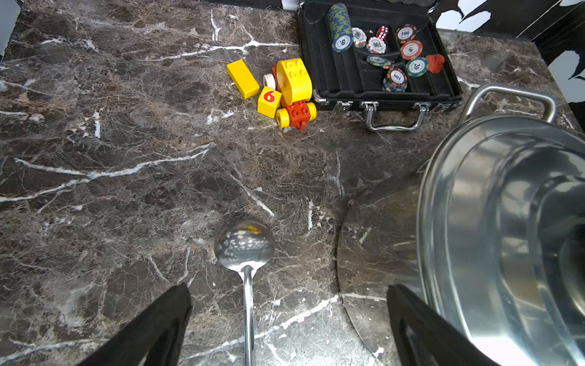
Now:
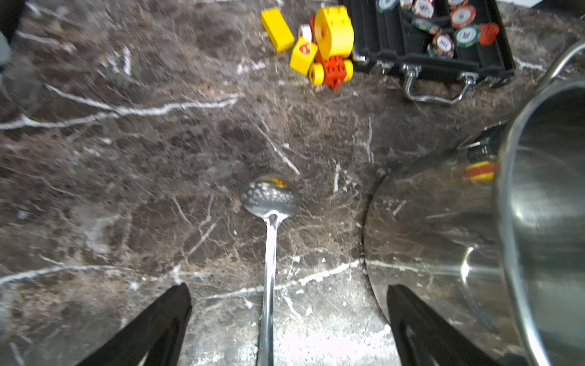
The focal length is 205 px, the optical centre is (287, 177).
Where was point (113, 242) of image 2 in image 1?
[88, 313]
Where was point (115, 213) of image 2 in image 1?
[90, 282]
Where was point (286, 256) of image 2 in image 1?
[267, 301]
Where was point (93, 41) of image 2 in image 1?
[61, 108]
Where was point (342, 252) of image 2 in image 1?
[321, 289]
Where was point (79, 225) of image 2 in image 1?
[51, 300]
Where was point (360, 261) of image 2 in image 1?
[339, 295]
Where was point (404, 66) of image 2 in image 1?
[362, 102]
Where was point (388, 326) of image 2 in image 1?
[371, 358]
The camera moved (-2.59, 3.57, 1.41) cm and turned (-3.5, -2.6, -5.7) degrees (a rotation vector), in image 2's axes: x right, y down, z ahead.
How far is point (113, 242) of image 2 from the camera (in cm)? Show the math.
Same point in image 1: (88, 313)
Lens distortion: small, but non-square pixels can throw off triangulation
Depth by eye ≈ 22.6 cm
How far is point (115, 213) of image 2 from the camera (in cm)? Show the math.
Same point in image 1: (90, 282)
Lens distortion: small, but non-square pixels can throw off triangulation
Depth by eye ≈ 23.3 cm
